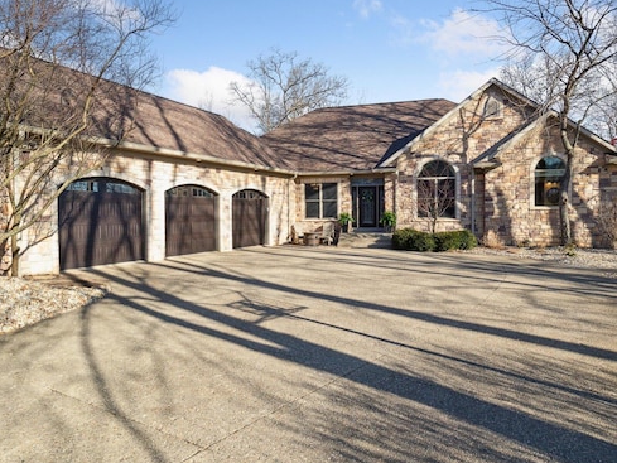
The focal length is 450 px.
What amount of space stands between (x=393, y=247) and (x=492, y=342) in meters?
11.5

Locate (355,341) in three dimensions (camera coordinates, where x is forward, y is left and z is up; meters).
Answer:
(5.85, -0.58, -1.39)

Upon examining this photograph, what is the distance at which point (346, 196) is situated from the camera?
20112 mm

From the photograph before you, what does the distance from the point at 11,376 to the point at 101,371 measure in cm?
90

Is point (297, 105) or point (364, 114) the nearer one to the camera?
point (364, 114)

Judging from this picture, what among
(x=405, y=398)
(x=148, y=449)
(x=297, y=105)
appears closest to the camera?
(x=148, y=449)

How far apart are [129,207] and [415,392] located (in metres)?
10.5

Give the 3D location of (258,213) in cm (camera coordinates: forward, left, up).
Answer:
(1865, 211, 74)

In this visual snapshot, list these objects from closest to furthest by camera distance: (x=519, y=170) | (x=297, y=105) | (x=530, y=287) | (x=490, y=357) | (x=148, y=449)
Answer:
(x=148, y=449)
(x=490, y=357)
(x=530, y=287)
(x=519, y=170)
(x=297, y=105)

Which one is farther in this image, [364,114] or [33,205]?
[364,114]

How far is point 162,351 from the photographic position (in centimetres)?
532

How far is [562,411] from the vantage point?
3927mm

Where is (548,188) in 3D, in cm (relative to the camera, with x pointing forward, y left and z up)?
(1759, -888, 161)

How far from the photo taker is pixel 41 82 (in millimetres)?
8138

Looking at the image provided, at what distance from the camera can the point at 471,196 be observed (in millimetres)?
18420

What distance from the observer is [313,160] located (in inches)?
824

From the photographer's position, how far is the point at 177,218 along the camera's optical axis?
1425 centimetres

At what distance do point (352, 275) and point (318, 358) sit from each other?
6.04 meters

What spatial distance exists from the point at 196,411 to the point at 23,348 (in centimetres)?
306

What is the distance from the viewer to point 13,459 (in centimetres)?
301

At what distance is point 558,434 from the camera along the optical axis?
3.54 m

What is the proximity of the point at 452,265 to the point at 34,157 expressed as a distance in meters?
10.5

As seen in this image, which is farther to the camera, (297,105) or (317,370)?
(297,105)
